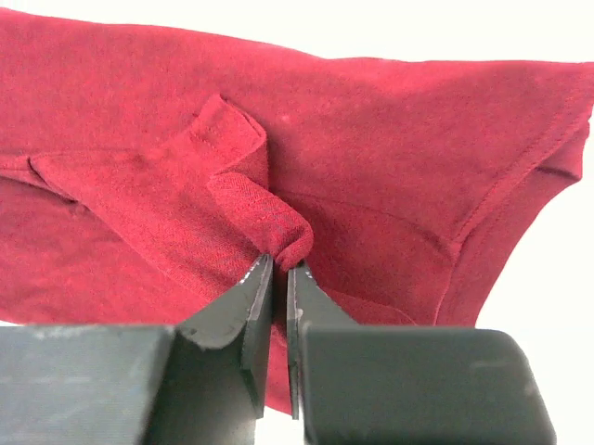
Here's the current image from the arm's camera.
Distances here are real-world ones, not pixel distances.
How far is the spot at pixel (171,63) from the spot at pixel (219,150)? Answer in a sentence. The distance from the spot at pixel (171,63) to the spot at pixel (219,150) is 4.9 cm.
How far is the spot at pixel (290,61) from the spot at pixel (190,98)? Answer in a sentence. The distance from the spot at pixel (290,61) to the spot at pixel (190,98) is 5.6 cm.
How far is the spot at pixel (281,267) from the spot at pixel (577,241)? Answer in a sentence. The distance from the spot at pixel (281,267) to the spot at pixel (577,241) is 16.0 cm.
